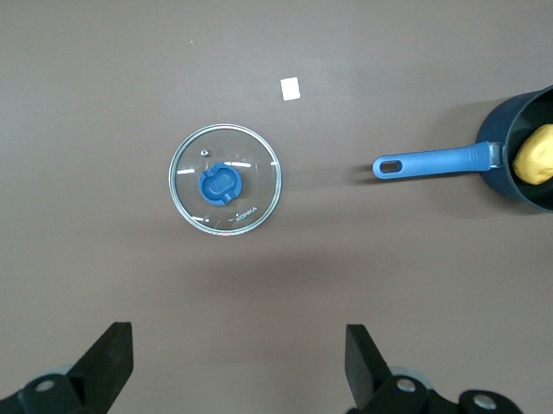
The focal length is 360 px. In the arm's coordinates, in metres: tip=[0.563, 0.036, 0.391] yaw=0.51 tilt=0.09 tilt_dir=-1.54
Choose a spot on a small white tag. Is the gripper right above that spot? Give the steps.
Small white tag: pixel (290, 89)
Spot straight below the gripper: (267, 191)
Gap right in the picture ≈ 0.037 m
Gap up in the picture ≈ 0.150 m
Picture right, in the arm's axes = (cos(yaw), sin(yaw)) = (cos(0.51), sin(0.51)) = (0.873, 0.488)
Picture up, in the arm's axes = (-sin(yaw), cos(yaw)) = (-0.488, 0.873)
Move = gap right × picture right + gap up × picture up = 0.037 × (0.873, 0.488) + 0.150 × (-0.488, 0.873) = (-0.041, 0.149) m
New position = tip + move = (0.563, 0.036) + (-0.041, 0.149) = (0.522, 0.185) m
Length of the move = √((-0.041)² + 0.149²) = 0.155 m
Lined up (within 0.02 m)? 0.155 ≥ 0.02, so no
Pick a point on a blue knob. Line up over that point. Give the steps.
Blue knob: pixel (219, 183)
Spot straight below the gripper: (267, 191)
Gap right in the picture ≈ -0.066 m
Gap up in the picture ≈ 0.019 m
Picture right, in the arm's axes = (cos(yaw), sin(yaw)) = (cos(0.51), sin(0.51)) = (0.873, 0.488)
Picture up, in the arm's axes = (-sin(yaw), cos(yaw)) = (-0.488, 0.873)
Move = gap right × picture right + gap up × picture up = -0.066 × (0.873, 0.488) + 0.019 × (-0.488, 0.873) = (-0.067, -0.016) m
New position = tip + move = (0.563, 0.036) + (-0.067, -0.016) = (0.496, 0.020) m
Length of the move = √((-0.067)² + (-0.016)²) = 0.069 m
Lined up before the move (within 0.02 m)? 0.069 ≥ 0.02, so no
